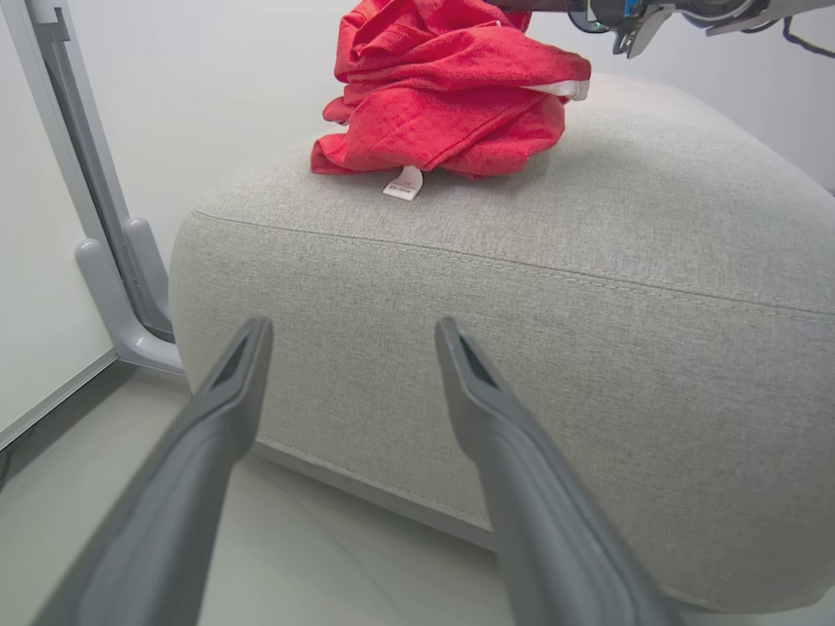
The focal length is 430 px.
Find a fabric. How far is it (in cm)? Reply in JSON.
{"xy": [442, 62], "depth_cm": 27.6}
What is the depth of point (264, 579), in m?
0.429
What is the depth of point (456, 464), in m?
0.315
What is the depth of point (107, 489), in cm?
52.1
